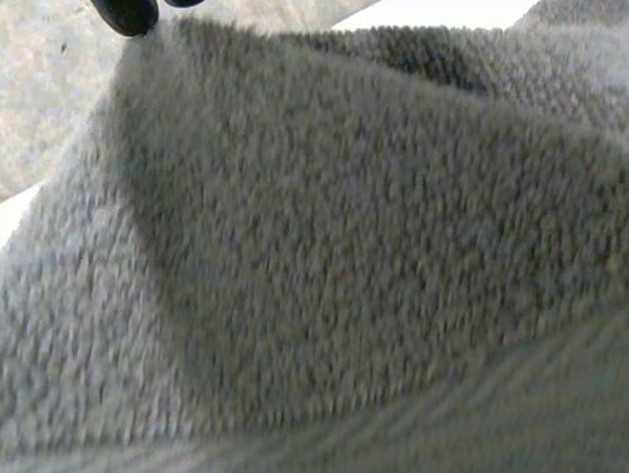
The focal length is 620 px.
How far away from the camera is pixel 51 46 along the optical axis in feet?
1.914

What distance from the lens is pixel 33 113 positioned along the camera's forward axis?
602 millimetres

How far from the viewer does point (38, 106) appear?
1.971ft

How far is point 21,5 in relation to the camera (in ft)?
1.856

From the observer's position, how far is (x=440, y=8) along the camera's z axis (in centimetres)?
53.7

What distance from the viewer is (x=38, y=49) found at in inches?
22.92

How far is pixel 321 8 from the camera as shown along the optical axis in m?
0.628

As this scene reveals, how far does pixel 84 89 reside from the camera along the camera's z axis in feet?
1.985

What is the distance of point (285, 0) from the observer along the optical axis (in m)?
0.616
